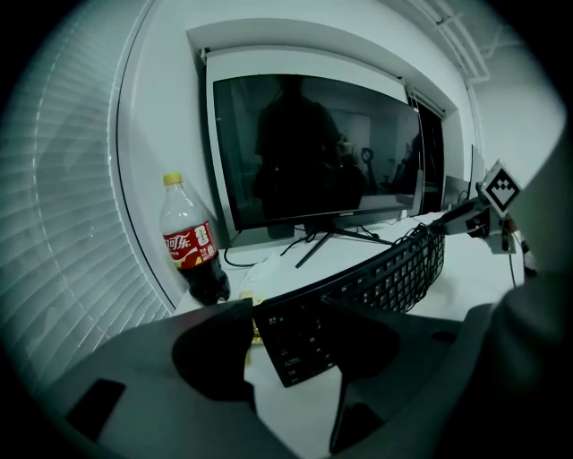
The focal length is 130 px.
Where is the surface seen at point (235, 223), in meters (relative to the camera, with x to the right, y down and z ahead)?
(-0.129, -0.019, 0.333)

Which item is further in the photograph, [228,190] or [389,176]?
[389,176]

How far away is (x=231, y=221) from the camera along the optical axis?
0.627 meters

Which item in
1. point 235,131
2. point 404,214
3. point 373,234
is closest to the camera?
point 235,131

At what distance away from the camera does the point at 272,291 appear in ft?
0.875

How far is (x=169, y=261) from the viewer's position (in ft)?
0.890

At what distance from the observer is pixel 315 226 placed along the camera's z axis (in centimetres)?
47.9

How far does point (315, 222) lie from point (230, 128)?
1.240ft

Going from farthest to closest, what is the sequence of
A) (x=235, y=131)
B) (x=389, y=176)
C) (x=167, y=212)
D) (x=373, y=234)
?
(x=373, y=234) > (x=389, y=176) > (x=235, y=131) > (x=167, y=212)

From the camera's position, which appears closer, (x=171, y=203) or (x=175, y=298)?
(x=171, y=203)

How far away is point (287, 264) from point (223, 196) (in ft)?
1.461

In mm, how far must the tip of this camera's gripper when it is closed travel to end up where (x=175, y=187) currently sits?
220

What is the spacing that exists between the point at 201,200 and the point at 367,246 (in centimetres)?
67.3

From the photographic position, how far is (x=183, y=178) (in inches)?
15.52

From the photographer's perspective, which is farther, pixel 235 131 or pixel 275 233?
pixel 275 233

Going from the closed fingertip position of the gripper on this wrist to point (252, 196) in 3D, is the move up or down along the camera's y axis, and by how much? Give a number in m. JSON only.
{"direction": "up", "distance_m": 0.135}

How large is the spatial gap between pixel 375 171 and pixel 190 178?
25.01 inches

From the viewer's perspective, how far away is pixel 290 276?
12.10 inches

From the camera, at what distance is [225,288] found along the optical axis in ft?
0.799

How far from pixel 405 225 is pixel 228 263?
716 millimetres

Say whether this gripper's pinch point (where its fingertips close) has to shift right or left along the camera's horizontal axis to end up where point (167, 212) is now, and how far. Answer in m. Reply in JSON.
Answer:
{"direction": "left", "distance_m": 0.184}

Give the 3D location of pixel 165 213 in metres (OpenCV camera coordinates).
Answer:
(-0.182, -0.026, 0.164)

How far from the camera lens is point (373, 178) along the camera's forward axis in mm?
332

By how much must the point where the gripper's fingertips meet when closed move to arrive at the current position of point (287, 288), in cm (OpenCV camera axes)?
(-0.4, 6.7, 16.2)

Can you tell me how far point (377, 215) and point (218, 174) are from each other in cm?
73.2

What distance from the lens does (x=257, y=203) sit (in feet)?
1.048

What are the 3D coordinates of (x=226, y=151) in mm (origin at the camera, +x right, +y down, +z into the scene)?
(-129, -176, 258)
